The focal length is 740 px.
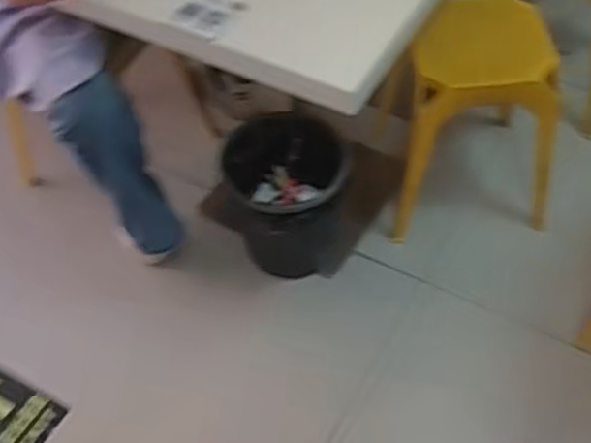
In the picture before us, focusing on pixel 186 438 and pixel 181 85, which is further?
pixel 181 85

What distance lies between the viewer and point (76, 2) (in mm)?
1384

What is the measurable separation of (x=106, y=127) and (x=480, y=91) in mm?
747

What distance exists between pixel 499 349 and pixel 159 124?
0.974m

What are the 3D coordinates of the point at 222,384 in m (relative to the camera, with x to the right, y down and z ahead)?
(-0.154, 0.343, 1.558)

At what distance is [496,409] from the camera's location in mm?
1589

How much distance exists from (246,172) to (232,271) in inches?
16.09

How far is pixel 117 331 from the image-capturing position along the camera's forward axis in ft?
5.335

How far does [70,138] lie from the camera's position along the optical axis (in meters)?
1.374

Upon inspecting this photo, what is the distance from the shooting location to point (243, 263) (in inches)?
77.51

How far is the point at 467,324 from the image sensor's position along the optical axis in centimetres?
165.1

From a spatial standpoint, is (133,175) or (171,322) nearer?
(133,175)

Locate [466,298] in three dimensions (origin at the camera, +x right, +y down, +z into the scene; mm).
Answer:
(386, 174, 1670)

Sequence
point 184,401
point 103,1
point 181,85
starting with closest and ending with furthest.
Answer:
point 103,1, point 184,401, point 181,85

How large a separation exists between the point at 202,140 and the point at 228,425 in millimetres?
749

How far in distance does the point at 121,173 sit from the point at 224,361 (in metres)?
0.454

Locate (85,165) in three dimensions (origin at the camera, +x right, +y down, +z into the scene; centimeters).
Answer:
(-39.6, -10.5, 141.1)

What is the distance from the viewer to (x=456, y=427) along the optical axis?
1594mm

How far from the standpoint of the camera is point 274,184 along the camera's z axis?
1670 millimetres

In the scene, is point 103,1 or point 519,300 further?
point 519,300

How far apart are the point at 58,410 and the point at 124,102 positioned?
653 millimetres

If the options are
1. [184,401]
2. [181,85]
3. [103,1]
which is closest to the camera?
[103,1]

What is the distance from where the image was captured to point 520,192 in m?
1.781
